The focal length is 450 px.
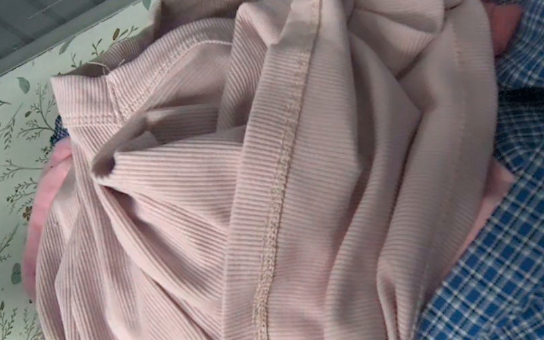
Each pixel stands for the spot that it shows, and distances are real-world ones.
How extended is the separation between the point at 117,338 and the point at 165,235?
2.27 inches

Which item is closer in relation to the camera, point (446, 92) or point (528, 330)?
point (528, 330)

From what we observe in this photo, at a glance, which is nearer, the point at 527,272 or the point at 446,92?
the point at 527,272

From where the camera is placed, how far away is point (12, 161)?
47.1 centimetres

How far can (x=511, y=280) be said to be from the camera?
0.147m

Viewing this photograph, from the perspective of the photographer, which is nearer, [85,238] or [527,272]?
[527,272]

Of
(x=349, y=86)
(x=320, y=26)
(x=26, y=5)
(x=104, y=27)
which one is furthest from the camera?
(x=26, y=5)

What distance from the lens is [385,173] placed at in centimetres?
16.3

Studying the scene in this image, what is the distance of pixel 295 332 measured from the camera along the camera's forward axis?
0.519ft

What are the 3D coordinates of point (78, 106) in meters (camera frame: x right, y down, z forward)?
(-0.094, -0.028, 0.237)

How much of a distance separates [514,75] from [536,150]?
0.137 ft

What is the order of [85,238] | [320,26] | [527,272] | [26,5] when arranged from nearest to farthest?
1. [527,272]
2. [320,26]
3. [85,238]
4. [26,5]

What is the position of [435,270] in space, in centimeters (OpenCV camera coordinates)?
(5.9, 3.4, 15.6)

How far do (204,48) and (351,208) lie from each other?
0.109 m

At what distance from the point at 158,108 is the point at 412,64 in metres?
0.113

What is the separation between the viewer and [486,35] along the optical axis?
19.0 cm

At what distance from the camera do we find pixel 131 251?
0.606ft

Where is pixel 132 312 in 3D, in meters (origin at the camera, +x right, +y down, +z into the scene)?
(-0.059, 0.058, 0.195)

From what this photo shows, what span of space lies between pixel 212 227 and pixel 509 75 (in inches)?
5.32

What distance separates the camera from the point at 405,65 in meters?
0.196

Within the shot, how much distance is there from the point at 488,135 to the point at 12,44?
0.534 metres

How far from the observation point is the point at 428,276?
0.155 metres

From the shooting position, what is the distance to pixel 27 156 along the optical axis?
0.461 m
